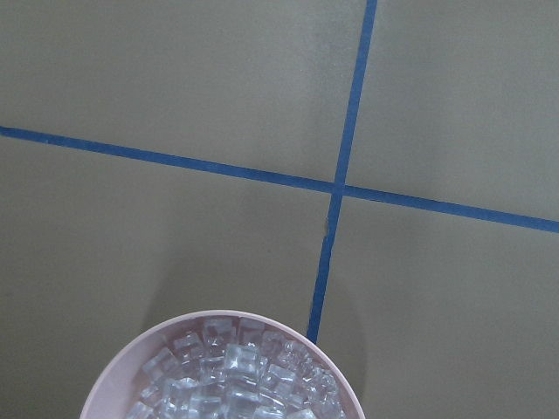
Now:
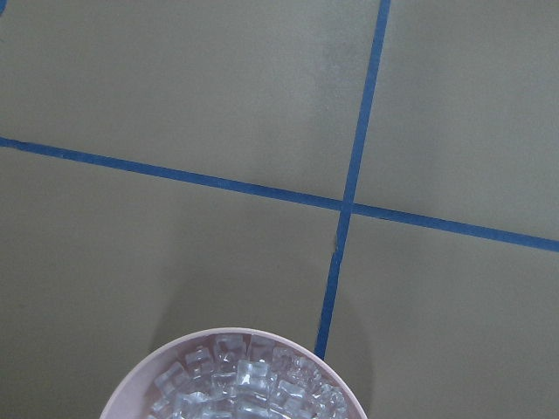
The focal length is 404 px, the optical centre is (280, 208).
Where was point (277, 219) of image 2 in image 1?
[267, 203]
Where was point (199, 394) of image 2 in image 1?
[189, 380]
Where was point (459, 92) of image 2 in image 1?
[452, 70]
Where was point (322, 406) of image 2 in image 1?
[313, 389]
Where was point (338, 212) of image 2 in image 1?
[329, 194]
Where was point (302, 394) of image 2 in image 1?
[293, 378]
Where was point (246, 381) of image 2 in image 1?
[235, 365]
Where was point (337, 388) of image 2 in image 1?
[328, 371]
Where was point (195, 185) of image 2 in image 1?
[183, 169]
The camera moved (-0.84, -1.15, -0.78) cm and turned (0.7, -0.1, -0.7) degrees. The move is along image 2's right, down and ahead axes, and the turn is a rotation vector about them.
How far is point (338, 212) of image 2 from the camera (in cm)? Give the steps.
Match in image 1: (329, 194)
Lens distortion: small
Without the rotation = (329, 194) rotated by (-0.7, 0.1, 0.7) degrees = (330, 200)
Disparity in y = 200 − 212 = -12 px
Pixels from centre = 200 − 208 = -8 px
Depth = (focal length × move down − pixels from centre × move ahead) ÷ disparity = (404 × (-1.15) − (-8) × (-0.78)) ÷ (-12) = (-464.6 − 6.24) ÷ (-12) = -470.84 ÷ (-12) = 39.2 cm
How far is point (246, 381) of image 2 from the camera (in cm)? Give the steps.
Match in image 1: (235, 365)
Lens distortion: small
Without the rotation = (235, 365) rotated by (-0.7, 0.1, 0.7) degrees = (234, 370)
Disparity in x = 234 − 246 = -12 px
Pixels from centre = 234 − 280 = -46 px
Depth = (focal length × move right − pixels from centre × move ahead) ÷ disparity = (404 × (-0.84) − (-46) × (-0.78)) ÷ (-12) = (-339.36 − 35.88) ÷ (-12) = -375.24 ÷ (-12) = 31.3 cm
